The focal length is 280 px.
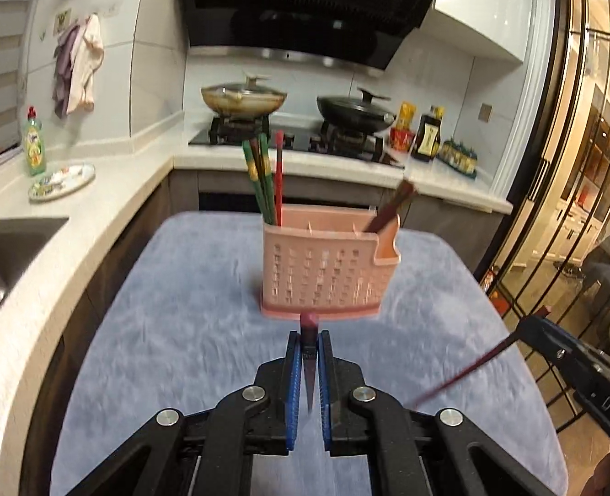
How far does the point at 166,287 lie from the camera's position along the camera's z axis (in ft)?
1.345

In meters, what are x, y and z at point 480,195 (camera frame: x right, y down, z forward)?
(0.702, -0.223, 0.962)

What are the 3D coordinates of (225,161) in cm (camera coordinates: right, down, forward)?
(-23.0, -25.4, 77.1)

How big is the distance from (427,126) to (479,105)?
44.8 centimetres

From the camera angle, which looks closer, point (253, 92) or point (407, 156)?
point (253, 92)

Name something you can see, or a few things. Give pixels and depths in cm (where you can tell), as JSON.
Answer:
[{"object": "dark red chopstick", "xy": [308, 367]}, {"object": "pink slotted utensil holder", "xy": [325, 274], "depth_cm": 35.8}, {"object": "plate", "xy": [62, 181]}, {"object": "dish soap bottle", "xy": [34, 142]}, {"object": "cloth-covered table", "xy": [180, 326], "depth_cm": 35.3}, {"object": "glass partition", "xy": [606, 197]}]

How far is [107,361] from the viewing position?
0.278 metres

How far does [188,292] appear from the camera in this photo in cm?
40.8

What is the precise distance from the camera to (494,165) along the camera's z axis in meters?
1.070

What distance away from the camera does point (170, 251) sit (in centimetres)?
48.4

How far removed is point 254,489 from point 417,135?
132.6 cm

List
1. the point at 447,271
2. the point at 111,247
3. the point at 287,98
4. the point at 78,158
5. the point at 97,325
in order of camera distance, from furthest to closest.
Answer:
the point at 287,98
the point at 78,158
the point at 447,271
the point at 111,247
the point at 97,325

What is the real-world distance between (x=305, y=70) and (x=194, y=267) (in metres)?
1.119

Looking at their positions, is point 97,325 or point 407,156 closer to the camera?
point 97,325

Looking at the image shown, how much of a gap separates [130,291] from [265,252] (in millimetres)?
245

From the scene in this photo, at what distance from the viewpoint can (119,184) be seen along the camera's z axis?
54.1cm

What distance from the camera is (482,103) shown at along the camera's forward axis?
1.109m

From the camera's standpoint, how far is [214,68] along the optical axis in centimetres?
107.2
